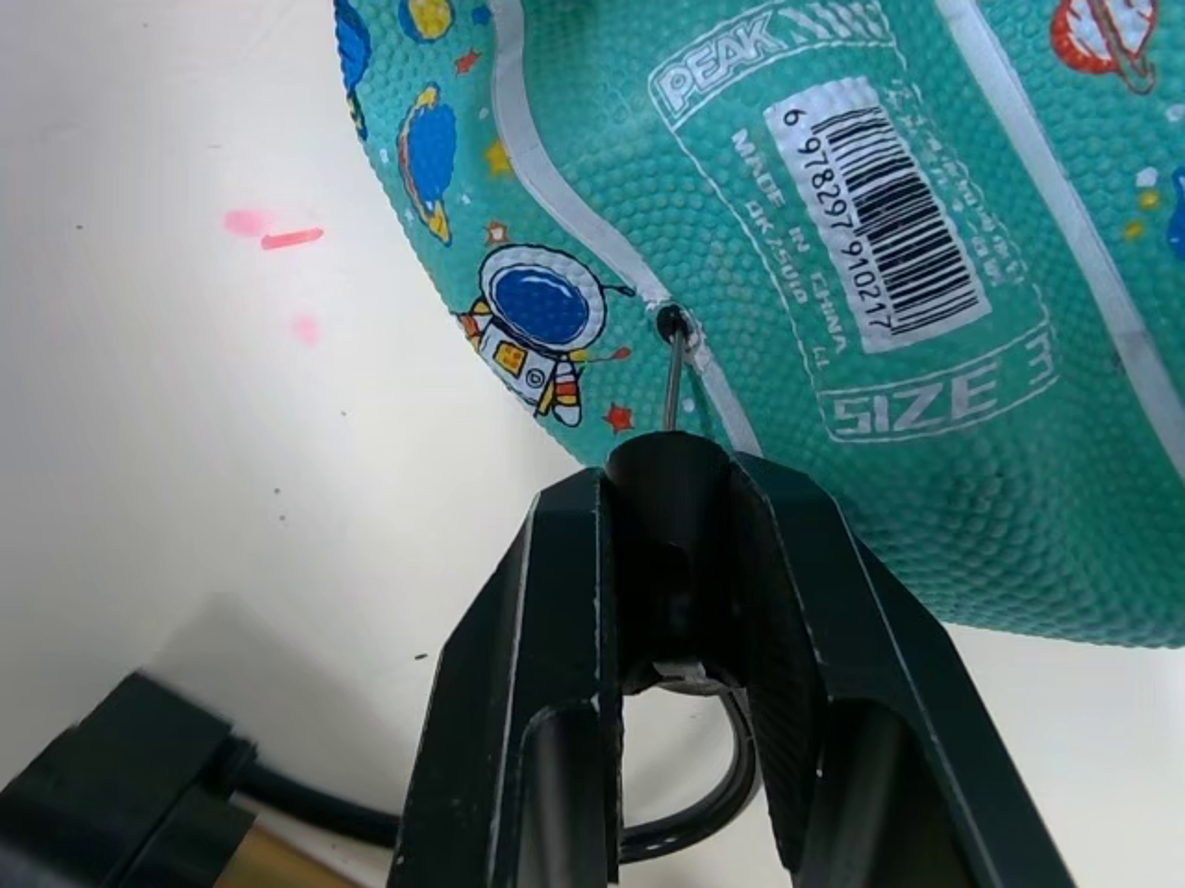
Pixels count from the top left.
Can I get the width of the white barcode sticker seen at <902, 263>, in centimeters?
1.5
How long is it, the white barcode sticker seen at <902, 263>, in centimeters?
3.6
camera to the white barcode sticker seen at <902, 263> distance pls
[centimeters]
9.1
